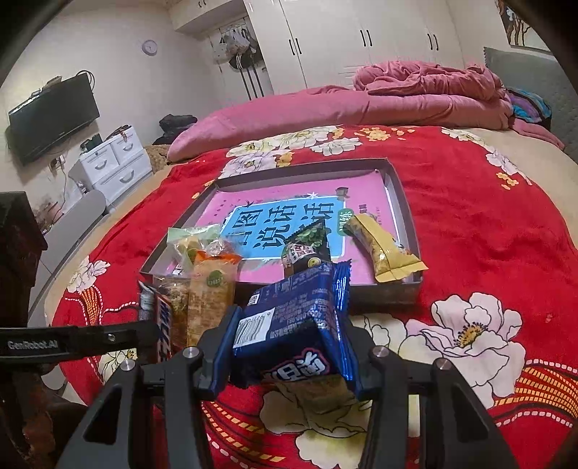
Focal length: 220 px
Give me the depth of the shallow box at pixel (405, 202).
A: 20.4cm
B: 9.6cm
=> A
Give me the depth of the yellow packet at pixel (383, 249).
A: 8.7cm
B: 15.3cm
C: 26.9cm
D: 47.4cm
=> B
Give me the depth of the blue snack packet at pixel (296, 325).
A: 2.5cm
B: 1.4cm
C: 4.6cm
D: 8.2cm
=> D
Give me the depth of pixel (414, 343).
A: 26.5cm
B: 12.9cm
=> B
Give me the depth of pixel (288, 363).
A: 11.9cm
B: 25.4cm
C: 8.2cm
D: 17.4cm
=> C
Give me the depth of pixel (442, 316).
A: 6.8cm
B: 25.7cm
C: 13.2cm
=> C
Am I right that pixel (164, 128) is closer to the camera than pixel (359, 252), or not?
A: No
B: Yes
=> A
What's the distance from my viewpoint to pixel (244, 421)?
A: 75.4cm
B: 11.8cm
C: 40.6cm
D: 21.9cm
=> B
